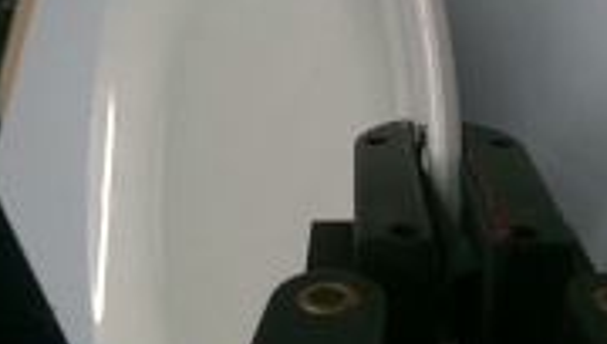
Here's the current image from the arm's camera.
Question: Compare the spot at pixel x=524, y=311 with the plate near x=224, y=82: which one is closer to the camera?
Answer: The spot at pixel x=524, y=311

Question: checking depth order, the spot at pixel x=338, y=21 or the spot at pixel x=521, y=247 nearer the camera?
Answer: The spot at pixel x=521, y=247

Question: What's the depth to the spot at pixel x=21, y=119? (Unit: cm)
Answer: 36.2 cm

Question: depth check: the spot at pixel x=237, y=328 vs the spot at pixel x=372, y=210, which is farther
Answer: The spot at pixel x=237, y=328

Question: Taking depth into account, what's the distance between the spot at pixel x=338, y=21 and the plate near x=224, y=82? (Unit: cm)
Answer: 4.8 cm

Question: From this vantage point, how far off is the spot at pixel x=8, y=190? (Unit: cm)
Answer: 37.0 cm

